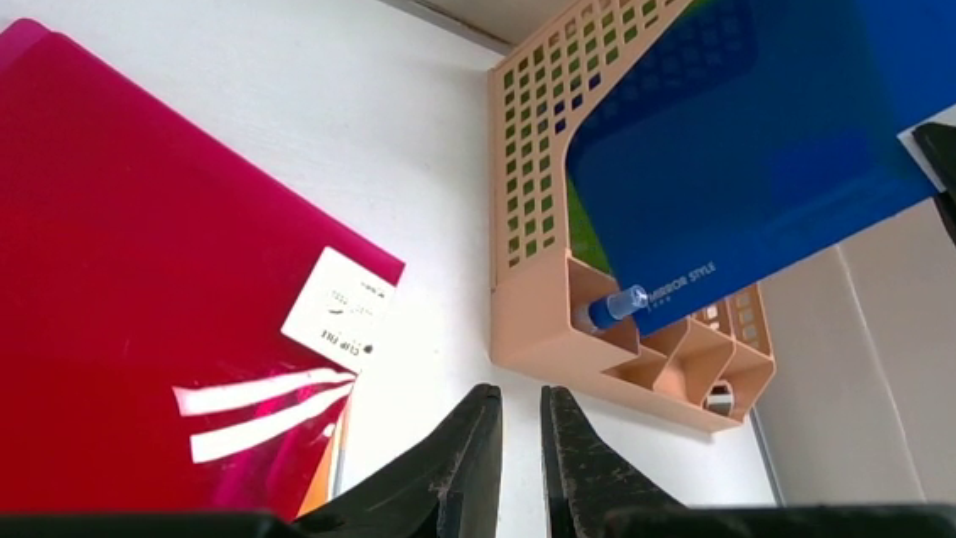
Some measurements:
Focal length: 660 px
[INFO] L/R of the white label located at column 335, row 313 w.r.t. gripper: Left
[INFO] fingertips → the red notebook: 28.4 centimeters
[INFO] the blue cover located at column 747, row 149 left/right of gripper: Right
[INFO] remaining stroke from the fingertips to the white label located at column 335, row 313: 18.0 centimeters
